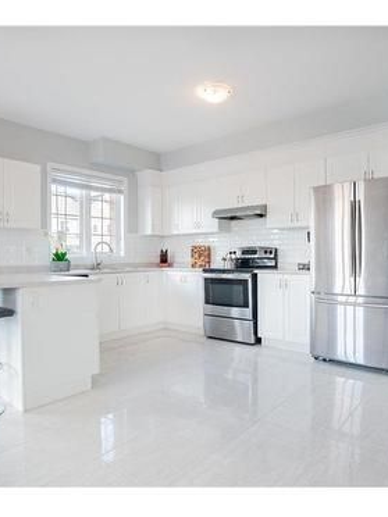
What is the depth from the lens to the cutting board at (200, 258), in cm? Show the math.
Edges: (200, 244), (200, 268)
Real span parallel to the image plane ≈ 34.8 cm
Apparent span = 268 − 244 = 24 px
Focal length ≈ 370 px
Depth = focal length × real span ÷ apparent span = 370 × 34.8 ÷ 24 = 536.5 cm
